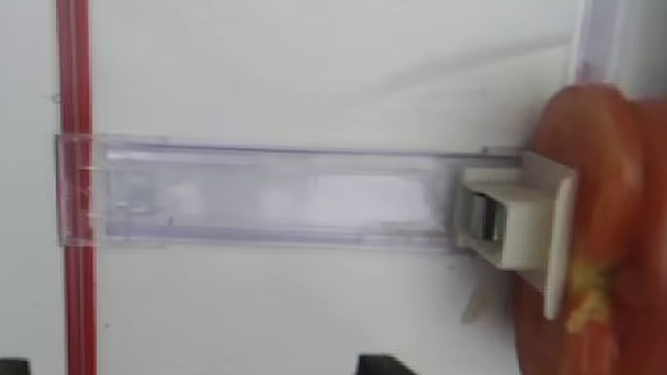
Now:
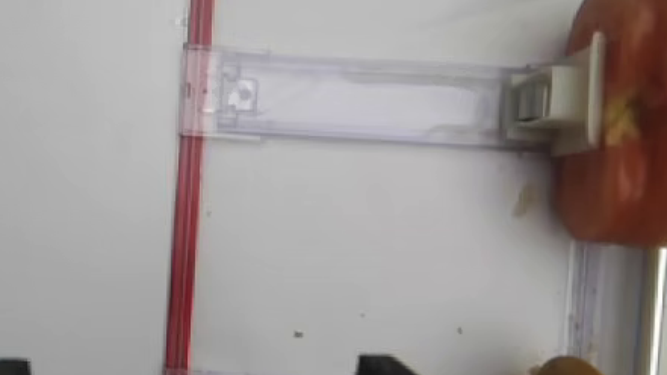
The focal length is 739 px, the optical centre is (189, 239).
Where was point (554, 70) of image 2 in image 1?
[511, 205]
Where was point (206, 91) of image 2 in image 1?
[90, 190]
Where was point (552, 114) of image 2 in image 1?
[505, 261]
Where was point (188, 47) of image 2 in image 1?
[62, 138]
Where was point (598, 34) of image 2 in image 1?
[568, 171]
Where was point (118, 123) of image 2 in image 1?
out of view
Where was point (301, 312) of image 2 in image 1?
out of view
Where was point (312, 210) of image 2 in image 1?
[227, 322]
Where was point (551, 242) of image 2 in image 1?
[506, 350]
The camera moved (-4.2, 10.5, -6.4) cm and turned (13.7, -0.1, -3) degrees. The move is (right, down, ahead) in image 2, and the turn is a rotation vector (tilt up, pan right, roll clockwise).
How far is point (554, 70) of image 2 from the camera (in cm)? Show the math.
In image 1: (511, 205)
Lens distortion: small
Corrected for the turn = (511, 205) rotated by (-13.7, 0.1, 3) degrees = (516, 401)
Shift in y = 401 - 70 = 331 px
Pixels from centre = 401 - 239 = 162 px
Depth = (focal length * move down - pixels from centre * move ahead) / shift = (739 * 10.5 - 162 * (-6.4)) / 331 = (7759.5 - (-1036.8)) / 331 = 8796.3 / 331 = 26.6 cm
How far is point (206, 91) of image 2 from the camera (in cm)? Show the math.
In image 1: (90, 190)
Lens distortion: small
Corrected for the turn = (90, 190) rotated by (-13.7, 0.1, 3) degrees = (88, 363)
Shift in y = 363 - 91 = 272 px
Pixels from centre = 363 - 239 = 124 px
Depth = (focal length * move down - pixels from centre * move ahead) / shift = (739 * 10.5 - 124 * (-6.4)) / 272 = (7759.5 - (-793.6)) / 272 = 8553.1 / 272 = 31.4 cm
